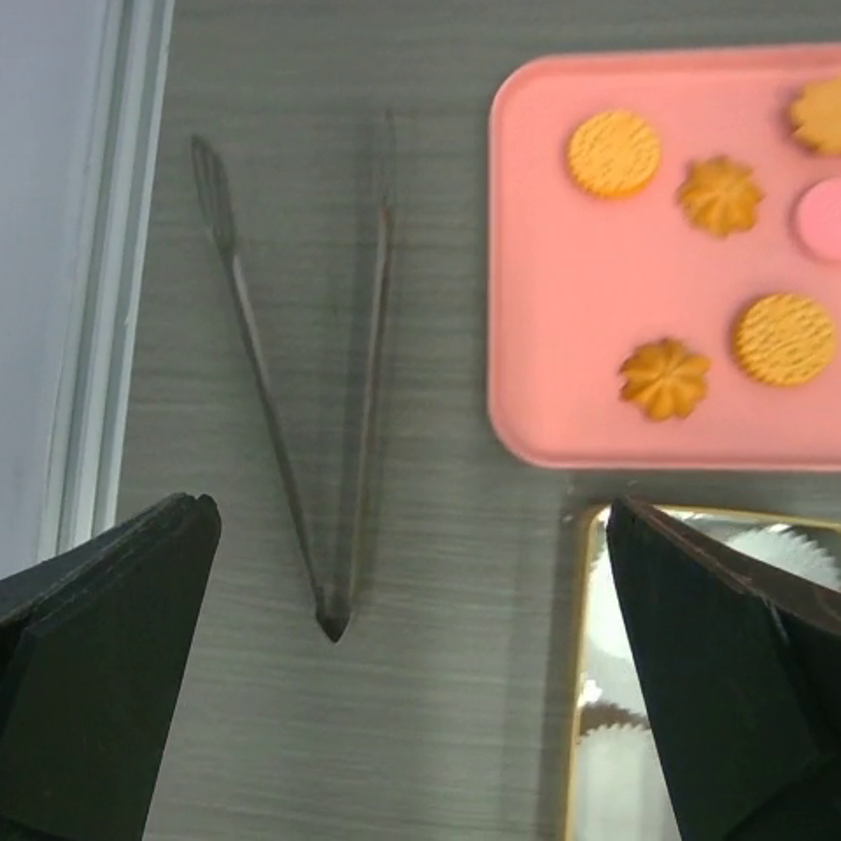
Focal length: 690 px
range the tray at (594, 279) to the orange flower cookie at (664, 375)	6.4 cm
the orange flower cookie at (664, 375) distance from lens	34.0 cm
the orange flower cookie at (664, 375) real width	4.0 cm
required jaw opening for the round orange cookie at (785, 333)	4.8 cm
the round orange cookie at (785, 333) camera range	33.8 cm
